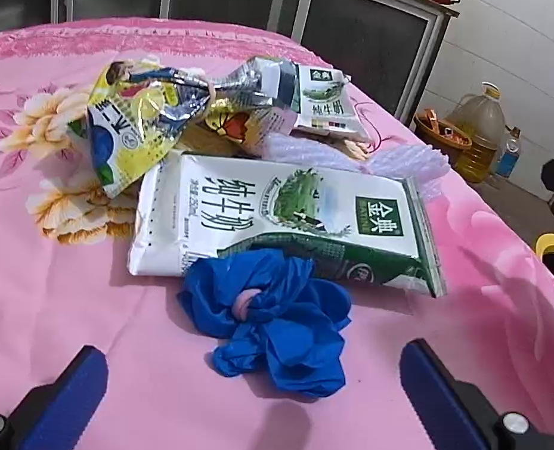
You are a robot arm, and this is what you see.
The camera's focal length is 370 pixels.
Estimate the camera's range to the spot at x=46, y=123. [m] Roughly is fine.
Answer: 0.27 metres.
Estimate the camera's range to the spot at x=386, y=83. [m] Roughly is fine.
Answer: 1.30 metres.
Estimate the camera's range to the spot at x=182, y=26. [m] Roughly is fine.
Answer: 0.62 metres.
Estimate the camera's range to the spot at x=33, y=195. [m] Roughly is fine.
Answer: 0.20 metres.
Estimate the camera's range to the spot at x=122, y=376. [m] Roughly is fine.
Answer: 0.13 metres.
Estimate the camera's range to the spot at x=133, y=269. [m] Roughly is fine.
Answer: 0.16 metres.
